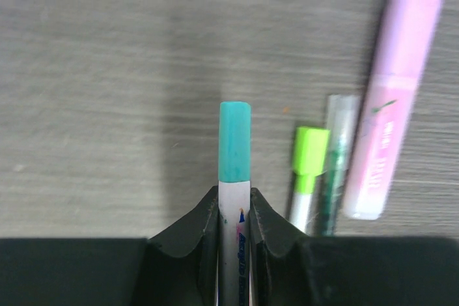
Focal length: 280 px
Is the green pen seen at 342,111 inside 5 inches of the manipulator's finger tips? -> yes
